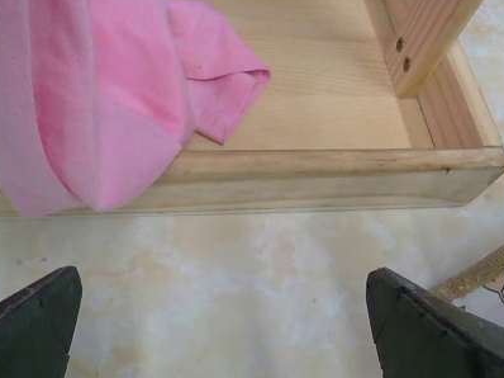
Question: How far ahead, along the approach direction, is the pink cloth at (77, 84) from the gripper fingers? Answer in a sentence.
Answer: The fingertips would draw even with the pink cloth at (77, 84) after a forward move of 0.056 m.

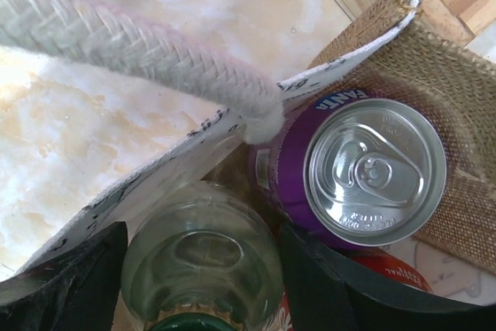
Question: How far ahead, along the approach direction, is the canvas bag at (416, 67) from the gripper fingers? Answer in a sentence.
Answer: The fingertips would draw even with the canvas bag at (416, 67) after a forward move of 0.007 m.

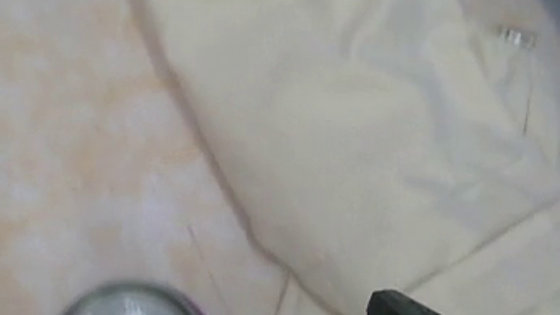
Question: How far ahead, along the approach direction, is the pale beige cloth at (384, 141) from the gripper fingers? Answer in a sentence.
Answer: The fingertips would draw even with the pale beige cloth at (384, 141) after a forward move of 0.165 m.

